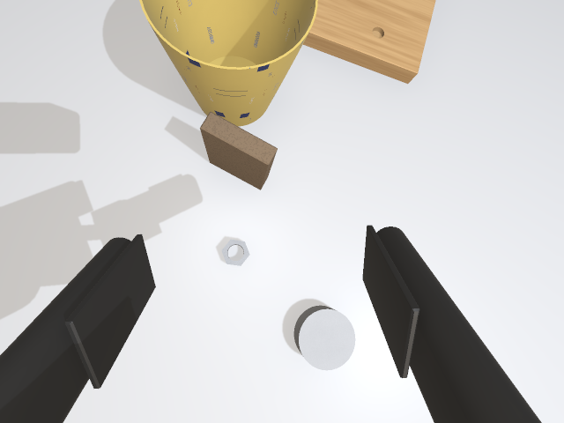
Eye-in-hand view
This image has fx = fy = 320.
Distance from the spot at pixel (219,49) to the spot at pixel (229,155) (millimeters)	113 millimetres
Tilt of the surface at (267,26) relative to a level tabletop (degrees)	81°
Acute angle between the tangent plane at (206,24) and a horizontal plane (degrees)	81°
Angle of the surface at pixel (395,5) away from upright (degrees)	90°
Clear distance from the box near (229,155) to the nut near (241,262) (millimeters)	45 millimetres
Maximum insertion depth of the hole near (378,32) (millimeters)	5 millimetres
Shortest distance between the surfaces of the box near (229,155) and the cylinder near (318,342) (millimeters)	105 millimetres
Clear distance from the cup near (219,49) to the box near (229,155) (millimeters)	12 millimetres
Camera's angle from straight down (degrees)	12°
